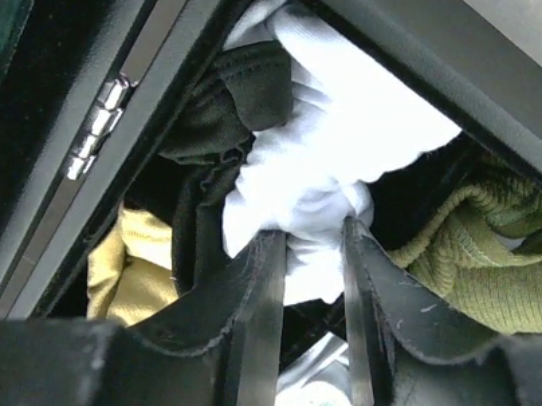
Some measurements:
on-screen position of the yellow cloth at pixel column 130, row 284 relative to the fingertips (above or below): Below.
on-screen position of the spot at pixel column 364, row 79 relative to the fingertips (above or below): Above.
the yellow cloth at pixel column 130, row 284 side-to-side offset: 6.3 centimetres left.
